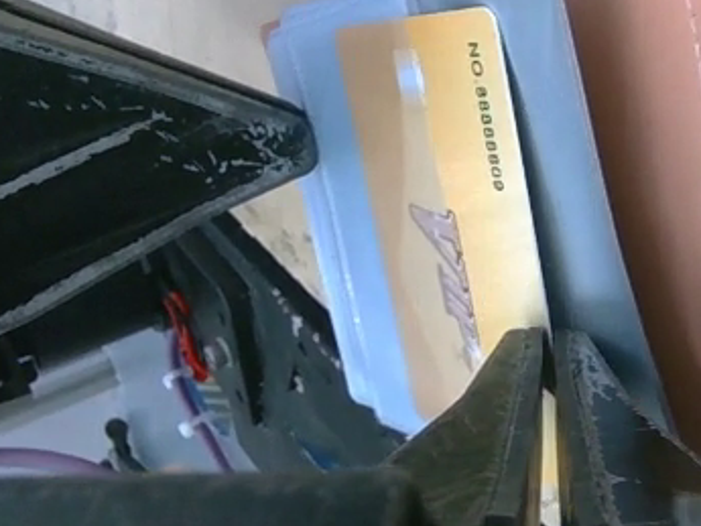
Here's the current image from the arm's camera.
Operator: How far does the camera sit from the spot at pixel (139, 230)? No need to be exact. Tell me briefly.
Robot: Somewhere near 194 mm.
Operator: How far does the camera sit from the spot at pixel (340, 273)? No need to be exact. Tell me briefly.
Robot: Somewhere near 216 mm.
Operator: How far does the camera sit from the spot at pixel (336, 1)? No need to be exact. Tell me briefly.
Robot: Somewhere near 179 mm.
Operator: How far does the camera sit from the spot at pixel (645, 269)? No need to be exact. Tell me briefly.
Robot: Somewhere near 130 mm.
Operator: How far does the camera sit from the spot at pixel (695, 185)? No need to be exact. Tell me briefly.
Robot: Somewhere near 115 mm.
